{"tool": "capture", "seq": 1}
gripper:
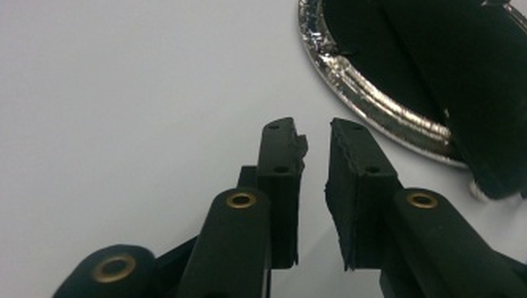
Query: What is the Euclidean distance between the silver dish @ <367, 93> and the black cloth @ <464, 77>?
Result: 4.7 centimetres
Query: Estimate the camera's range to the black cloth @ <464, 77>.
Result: 16.0 centimetres
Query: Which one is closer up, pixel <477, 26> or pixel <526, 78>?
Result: Pixel <526, 78>
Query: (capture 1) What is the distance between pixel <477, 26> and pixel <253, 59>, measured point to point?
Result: 12.5 centimetres
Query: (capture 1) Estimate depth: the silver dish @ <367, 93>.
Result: 16.5 centimetres
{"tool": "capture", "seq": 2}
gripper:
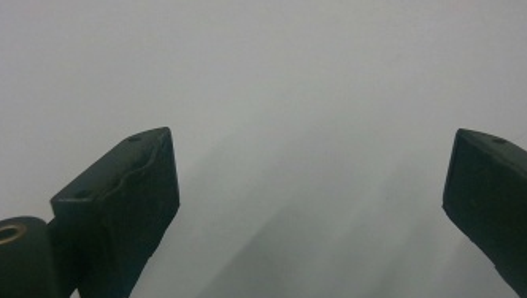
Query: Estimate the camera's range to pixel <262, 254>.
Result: 12.5 centimetres
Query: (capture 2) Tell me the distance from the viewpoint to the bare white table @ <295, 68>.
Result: 17.5 centimetres
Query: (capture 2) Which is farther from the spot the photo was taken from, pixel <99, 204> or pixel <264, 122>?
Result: Pixel <264, 122>
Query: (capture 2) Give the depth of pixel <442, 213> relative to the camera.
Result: 12.5 centimetres
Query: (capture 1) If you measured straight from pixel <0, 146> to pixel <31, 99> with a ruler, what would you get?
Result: 3.1 centimetres
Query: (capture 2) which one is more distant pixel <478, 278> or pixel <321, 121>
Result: Pixel <321, 121>
